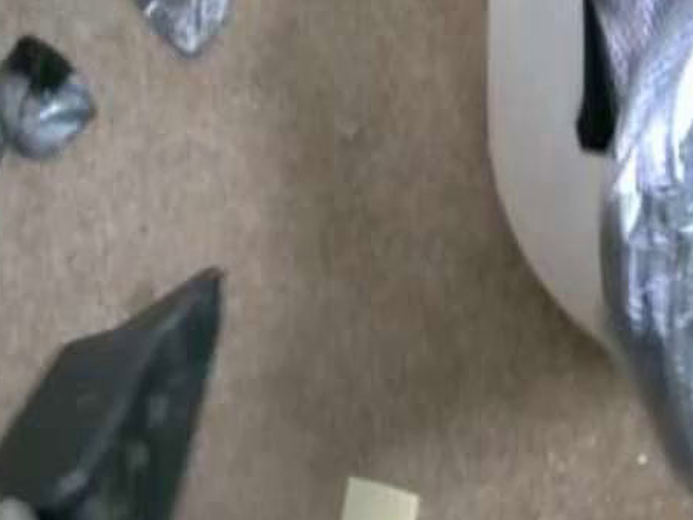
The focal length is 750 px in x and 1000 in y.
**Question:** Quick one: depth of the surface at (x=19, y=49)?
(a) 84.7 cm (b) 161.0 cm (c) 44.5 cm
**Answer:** c

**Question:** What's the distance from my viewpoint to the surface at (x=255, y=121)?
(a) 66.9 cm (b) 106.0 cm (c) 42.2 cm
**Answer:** c

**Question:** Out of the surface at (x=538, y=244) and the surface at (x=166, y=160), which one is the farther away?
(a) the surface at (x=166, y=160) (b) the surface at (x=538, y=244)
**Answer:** a

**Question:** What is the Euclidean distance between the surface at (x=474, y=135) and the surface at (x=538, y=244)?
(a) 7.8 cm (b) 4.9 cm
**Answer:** a

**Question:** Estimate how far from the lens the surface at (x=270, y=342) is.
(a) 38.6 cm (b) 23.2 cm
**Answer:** a

